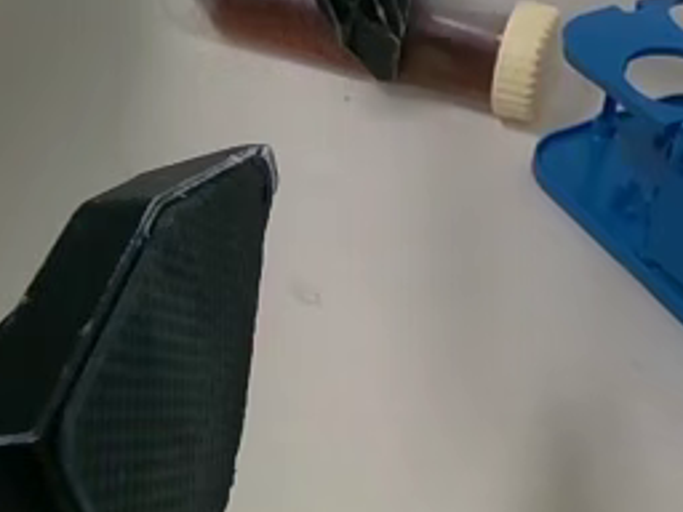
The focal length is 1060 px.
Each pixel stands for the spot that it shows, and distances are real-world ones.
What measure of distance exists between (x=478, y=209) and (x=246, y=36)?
93mm

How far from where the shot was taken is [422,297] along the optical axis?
24.2 cm

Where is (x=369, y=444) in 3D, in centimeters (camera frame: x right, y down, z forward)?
(0.6, 3.7, 21.3)

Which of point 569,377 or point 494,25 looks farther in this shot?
point 494,25

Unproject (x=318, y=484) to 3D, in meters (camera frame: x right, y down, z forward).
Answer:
(-0.003, 0.043, 0.206)

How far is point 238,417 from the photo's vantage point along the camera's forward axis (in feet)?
0.306

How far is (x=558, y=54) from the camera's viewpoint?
11.54 inches

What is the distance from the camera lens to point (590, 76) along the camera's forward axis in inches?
9.45

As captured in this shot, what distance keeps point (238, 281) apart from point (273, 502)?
11.6 centimetres

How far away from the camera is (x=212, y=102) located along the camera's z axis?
0.960 ft

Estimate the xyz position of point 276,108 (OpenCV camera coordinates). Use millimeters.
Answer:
(-17, -40, 292)

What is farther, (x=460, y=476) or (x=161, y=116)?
(x=161, y=116)

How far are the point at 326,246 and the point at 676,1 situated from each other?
0.115 metres

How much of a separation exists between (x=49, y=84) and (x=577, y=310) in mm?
155

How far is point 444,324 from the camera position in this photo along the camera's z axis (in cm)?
23.7

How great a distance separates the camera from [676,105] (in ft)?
0.768

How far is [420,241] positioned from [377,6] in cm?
6.9

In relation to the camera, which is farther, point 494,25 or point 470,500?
point 494,25

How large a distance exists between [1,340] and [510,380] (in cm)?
16.6

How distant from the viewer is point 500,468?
0.210 m

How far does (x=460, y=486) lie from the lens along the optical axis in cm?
20.6
